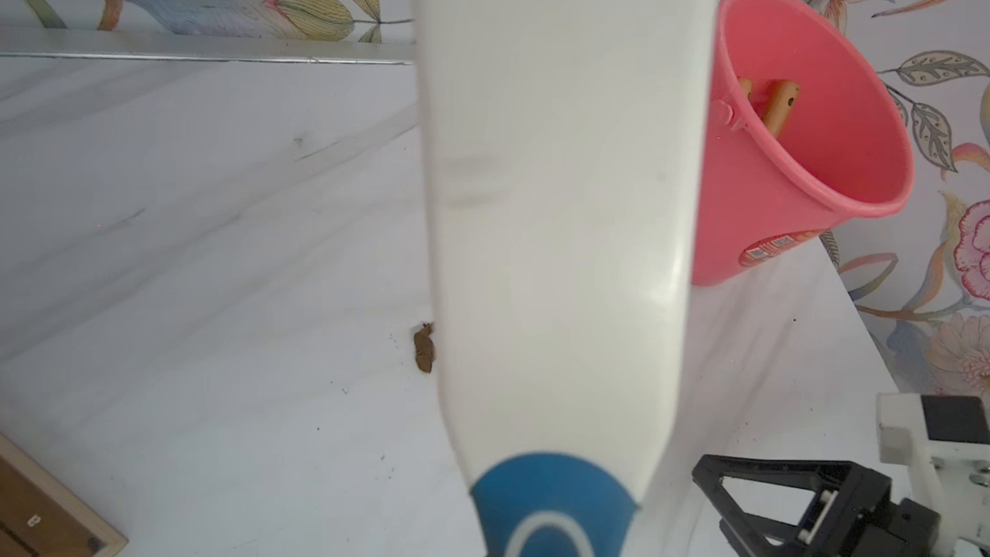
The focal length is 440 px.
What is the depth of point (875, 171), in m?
0.38
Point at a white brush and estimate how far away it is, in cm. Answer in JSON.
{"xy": [556, 222], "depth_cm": 5.2}
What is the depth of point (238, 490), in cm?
27.3
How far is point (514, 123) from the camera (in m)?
0.05
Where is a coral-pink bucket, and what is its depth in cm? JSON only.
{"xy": [828, 156], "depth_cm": 42.6}
